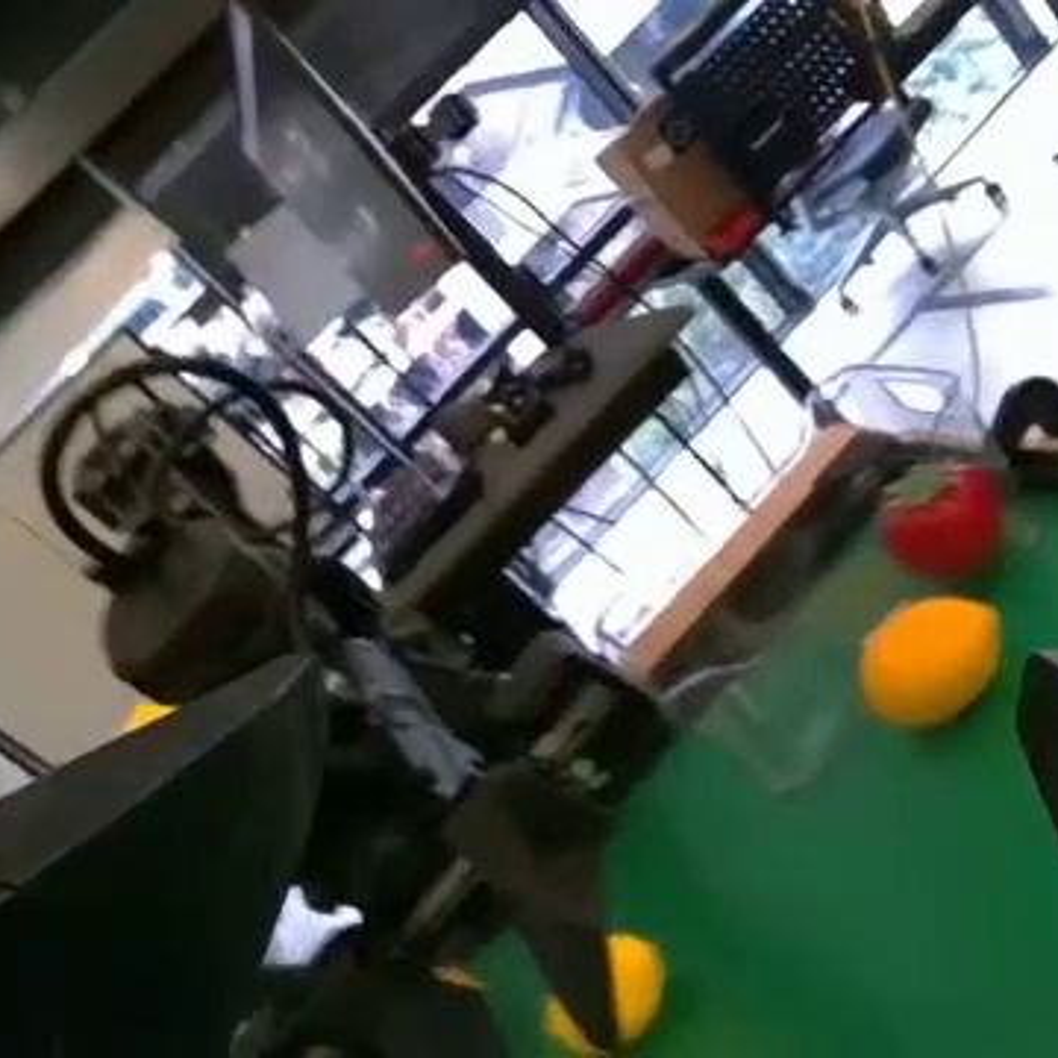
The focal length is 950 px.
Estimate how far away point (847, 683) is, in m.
0.55
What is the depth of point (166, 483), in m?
0.35
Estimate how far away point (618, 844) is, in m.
0.65
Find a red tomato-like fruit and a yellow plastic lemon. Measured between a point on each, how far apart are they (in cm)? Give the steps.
Red tomato-like fruit: pixel (944, 512), depth ≈ 53.6 cm
Yellow plastic lemon: pixel (930, 648), depth ≈ 47.6 cm
Difference across the image ≈ 7.5 cm
Depth difference = 53.6 − 47.6 = 6.0 cm
Straight-line distance = √(difference across the image² + depth difference²) = √(7.5² + 6.0²) = 9.6 cm
